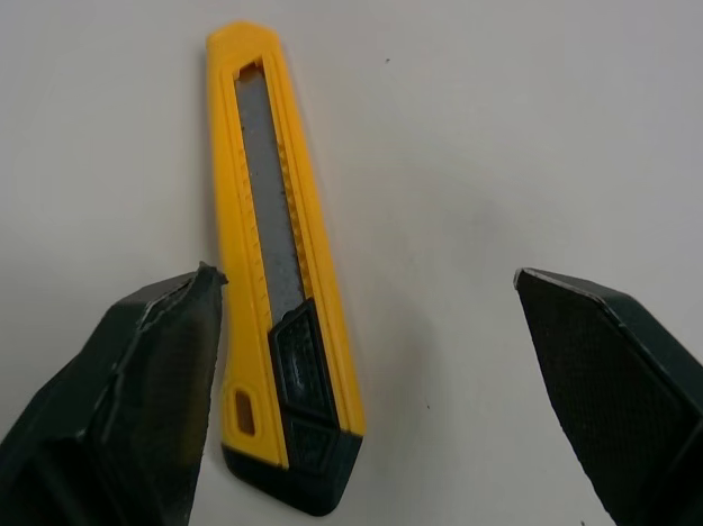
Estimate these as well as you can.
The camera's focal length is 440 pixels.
| distance from camera to the point at column 230, row 422 | 11cm |
| camera-to-point at column 315, row 275 distance | 12cm |
| the yellow utility knife at column 284, row 266 to the point at column 230, row 422 straight line | 4cm |
| closer to viewer the point at column 158, row 287 vs the point at column 339, row 343 | the point at column 158, row 287 |
| the yellow utility knife at column 284, row 266 observed depth | 12cm |
| camera depth of the point at column 234, row 266 | 12cm |
| more remote of the point at column 369, row 139 and the point at column 561, row 389 | the point at column 369, row 139 |
| Euclidean the point at column 561, row 389–the point at column 315, row 275 | 6cm |
